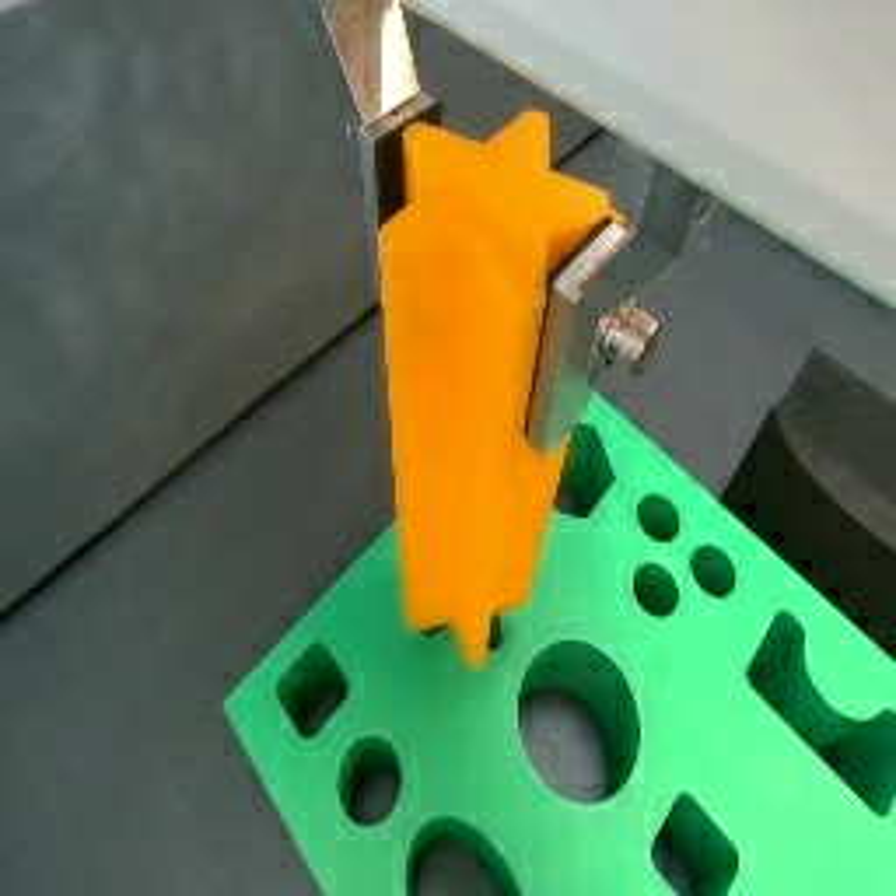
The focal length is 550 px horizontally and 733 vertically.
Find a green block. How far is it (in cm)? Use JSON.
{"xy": [365, 736], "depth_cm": 23.5}
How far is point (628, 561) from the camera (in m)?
0.271
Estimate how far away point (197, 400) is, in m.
0.357
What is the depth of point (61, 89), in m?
0.311
